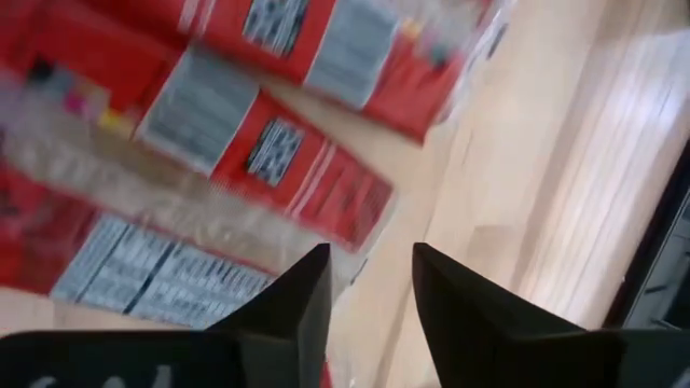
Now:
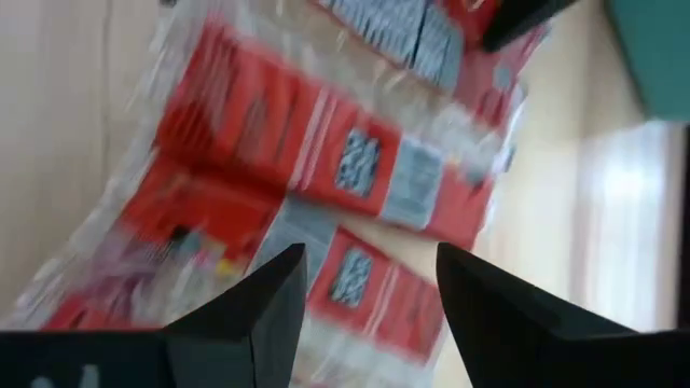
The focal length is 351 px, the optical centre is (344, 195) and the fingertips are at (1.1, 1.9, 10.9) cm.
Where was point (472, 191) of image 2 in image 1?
[433, 71]
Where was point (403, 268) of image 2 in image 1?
[341, 150]
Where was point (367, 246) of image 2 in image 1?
[295, 119]
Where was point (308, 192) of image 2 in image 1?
[208, 39]
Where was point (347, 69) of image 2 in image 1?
out of view
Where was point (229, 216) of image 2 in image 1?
[111, 56]
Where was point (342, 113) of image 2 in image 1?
out of view
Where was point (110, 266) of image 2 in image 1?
out of view
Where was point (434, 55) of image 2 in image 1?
out of view
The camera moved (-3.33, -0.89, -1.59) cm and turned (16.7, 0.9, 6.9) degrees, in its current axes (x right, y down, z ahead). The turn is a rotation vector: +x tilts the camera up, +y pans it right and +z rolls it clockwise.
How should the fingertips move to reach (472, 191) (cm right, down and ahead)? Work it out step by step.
Same point in image 1: (433, 71)
Lens distortion: small
Corrected for the turn = (433, 71) rotated by (-16.7, -0.9, -6.9) degrees = (413, 169)
Shift in x = 413 - 472 = -59 px
Pixels from centre = 413 - 344 = 69 px
Depth = (focal length · move right - pixels from centre · move ahead) / shift = (351 · (-3.33) - 69 · (-1.59)) / (-59) = (-1168.83 - (-109.71)) / (-59) = -1059.12 / (-59) = 18.0 cm
Right of the camera = (x - centre x) · depth / focal length = (472 - 344) · 18.0 / 351 = 6.6 cm
Down from the camera = (y - centre y) · depth / focal length = (191 - 195) · 18.0 / 351 = -0.2 cm
Offset = (right, down, depth) - fingertips = (6.6, -0.2, 18.0) - (1.1, 1.9, 10.9) = (5.5, -2.1, 7.1) cm
Between the fingers? no
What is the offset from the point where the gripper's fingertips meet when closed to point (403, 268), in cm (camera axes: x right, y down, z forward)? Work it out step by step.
Same point in image 1: (341, 150)
Lens distortion: small
Corrected for the turn = (341, 150) rotated by (-16.7, -0.9, -6.9) degrees = (336, 254)
Shift in x = 336 - 403 = -67 px
Pixels from centre = 336 - 344 = -8 px
Depth = (focal length · move right - pixels from centre · move ahead) / shift = (351 · (-3.33) - (-8) · (-1.59)) / (-67) = (-1168.83 - 12.72) / (-67) = -1181.55 / (-67) = 17.6 cm
Right of the camera = (x - centre x) · depth / focal length = (403 - 344) · 17.6 / 351 = 3.0 cm
Down from the camera = (y - centre y) · depth / focal length = (268 - 195) · 17.6 / 351 = 3.7 cm
Offset = (right, down, depth) - fingertips = (3.0, 3.7, 17.6) - (1.1, 1.9, 10.9) = (1.9, 1.8, 6.7) cm
Between the fingers? no
